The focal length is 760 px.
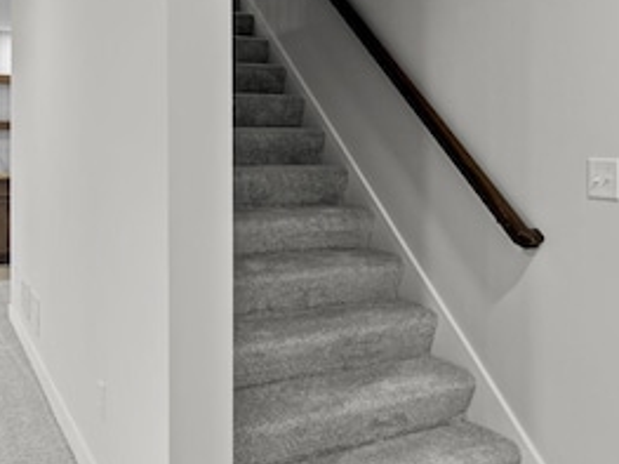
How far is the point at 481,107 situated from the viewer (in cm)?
249

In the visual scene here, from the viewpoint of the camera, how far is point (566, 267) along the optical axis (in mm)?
2206

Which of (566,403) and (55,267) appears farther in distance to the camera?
(55,267)

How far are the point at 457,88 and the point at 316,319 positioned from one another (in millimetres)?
953

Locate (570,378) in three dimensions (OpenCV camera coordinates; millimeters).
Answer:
(768, 420, 2234)

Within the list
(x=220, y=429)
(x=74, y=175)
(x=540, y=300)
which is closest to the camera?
(x=220, y=429)

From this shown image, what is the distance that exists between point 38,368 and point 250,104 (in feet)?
5.10

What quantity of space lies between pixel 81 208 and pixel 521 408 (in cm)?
160

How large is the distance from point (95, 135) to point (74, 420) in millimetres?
1112

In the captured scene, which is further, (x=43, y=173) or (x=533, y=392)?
(x=43, y=173)

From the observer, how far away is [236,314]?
9.07ft

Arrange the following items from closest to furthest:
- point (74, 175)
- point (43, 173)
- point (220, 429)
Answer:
point (220, 429) < point (74, 175) < point (43, 173)

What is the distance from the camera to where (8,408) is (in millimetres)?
3479

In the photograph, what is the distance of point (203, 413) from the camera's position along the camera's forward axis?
1.92 meters

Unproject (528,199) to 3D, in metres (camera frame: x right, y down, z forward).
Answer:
(0.68, -0.10, 2.32)

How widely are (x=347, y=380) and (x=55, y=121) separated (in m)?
1.55

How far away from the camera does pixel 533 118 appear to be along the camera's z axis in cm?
227

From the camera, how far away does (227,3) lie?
182cm

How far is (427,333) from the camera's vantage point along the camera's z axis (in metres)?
2.80

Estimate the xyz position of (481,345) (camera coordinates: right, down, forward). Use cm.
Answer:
(59, 37, 260)

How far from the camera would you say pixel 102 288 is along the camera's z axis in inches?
97.0

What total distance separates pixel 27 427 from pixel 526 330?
6.58 feet

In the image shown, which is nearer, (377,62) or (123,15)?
(123,15)
